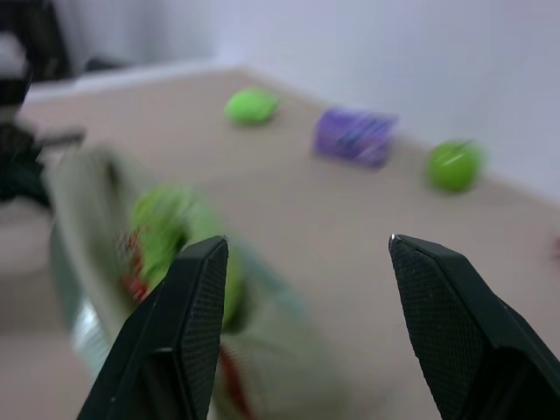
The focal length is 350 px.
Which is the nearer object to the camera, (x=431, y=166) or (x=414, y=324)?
(x=414, y=324)

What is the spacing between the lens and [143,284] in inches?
7.21

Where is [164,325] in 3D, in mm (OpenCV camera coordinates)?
(-21, 21, 63)

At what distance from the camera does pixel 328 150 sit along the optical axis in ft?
1.846

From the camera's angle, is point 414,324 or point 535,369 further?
point 414,324

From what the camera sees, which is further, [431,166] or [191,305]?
[431,166]

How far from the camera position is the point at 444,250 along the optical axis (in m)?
0.082

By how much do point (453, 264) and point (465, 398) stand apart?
0.087 feet

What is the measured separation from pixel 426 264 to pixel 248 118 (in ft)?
2.000

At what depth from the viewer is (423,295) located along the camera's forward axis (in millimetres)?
82

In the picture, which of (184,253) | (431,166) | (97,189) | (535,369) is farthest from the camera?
(431,166)

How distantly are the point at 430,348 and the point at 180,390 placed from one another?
5.5cm

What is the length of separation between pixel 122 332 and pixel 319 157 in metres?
0.524

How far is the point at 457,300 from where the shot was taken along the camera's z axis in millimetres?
67

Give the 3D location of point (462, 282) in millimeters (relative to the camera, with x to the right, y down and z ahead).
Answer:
(39, 15, 71)

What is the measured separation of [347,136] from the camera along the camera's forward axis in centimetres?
54.8

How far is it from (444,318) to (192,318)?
52 millimetres

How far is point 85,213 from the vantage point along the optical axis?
0.207 meters

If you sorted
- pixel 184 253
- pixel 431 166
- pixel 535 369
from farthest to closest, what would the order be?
1. pixel 431 166
2. pixel 184 253
3. pixel 535 369

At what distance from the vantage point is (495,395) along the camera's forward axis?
0.062 meters

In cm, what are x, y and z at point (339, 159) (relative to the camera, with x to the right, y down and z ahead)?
(10.3, -8.1, 56.2)

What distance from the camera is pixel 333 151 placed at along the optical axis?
56.1 cm
